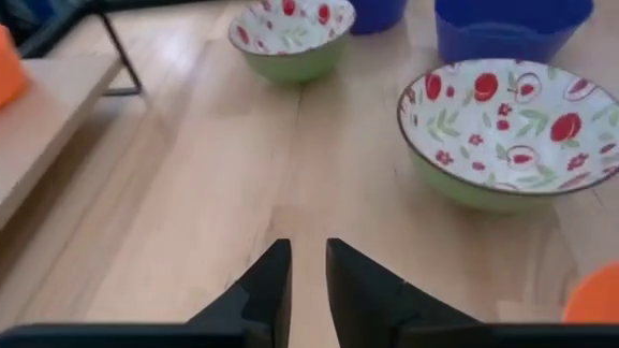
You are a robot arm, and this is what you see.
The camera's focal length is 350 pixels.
Which way and how far, on each of its three axes, should the hand travel to reach the blue bowl located at (513, 28)? Roughly 22.6 cm to the right, 9.7 cm up and 28.9 cm forward.
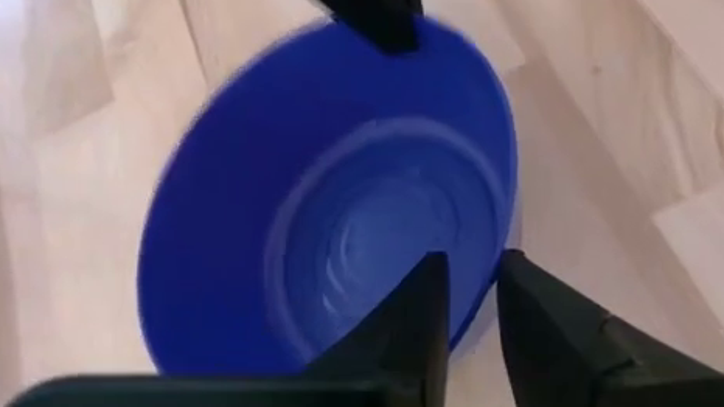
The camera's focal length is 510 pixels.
Which way and how far, on each of its three axes, should the hand travel to reach the solid blue mini bowl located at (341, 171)? Roughly 4.0 cm to the left, 0.3 cm up and 6.7 cm forward.
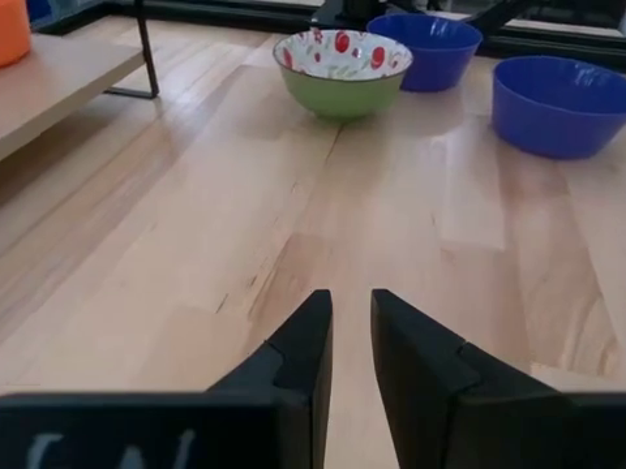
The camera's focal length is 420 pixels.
Which way and how far, on each of its three axes, should the hand travel to reach the blue bowl located at (544, 85)? Roughly 21.2 cm to the right, 5.7 cm up and 33.9 cm forward.
